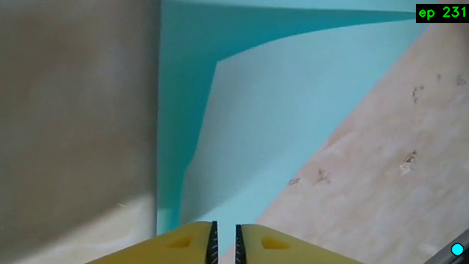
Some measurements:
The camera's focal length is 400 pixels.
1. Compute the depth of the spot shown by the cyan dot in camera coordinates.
11.6 inches
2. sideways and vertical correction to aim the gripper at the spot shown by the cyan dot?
right: 6.9 inches / down: 6.3 inches
